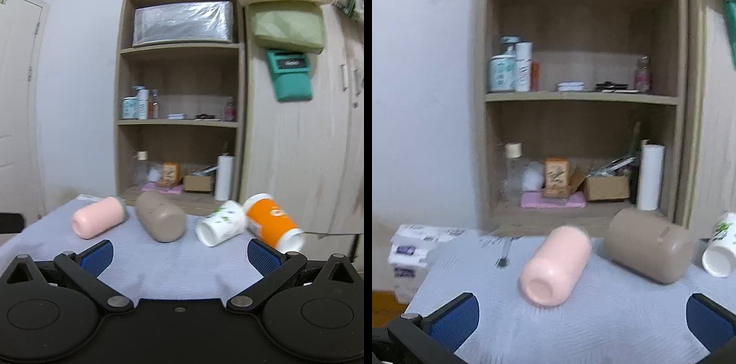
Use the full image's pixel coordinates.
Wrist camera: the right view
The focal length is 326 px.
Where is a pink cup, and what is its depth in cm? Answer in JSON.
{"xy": [556, 270], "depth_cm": 34.2}
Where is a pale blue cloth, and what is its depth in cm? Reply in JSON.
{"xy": [619, 334], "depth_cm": 31.8}
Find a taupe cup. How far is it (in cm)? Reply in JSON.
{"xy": [647, 251], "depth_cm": 39.2}
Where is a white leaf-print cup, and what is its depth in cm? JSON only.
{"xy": [725, 244], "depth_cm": 40.4}
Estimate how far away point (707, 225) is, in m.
0.781
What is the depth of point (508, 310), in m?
0.348
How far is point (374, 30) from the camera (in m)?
0.863
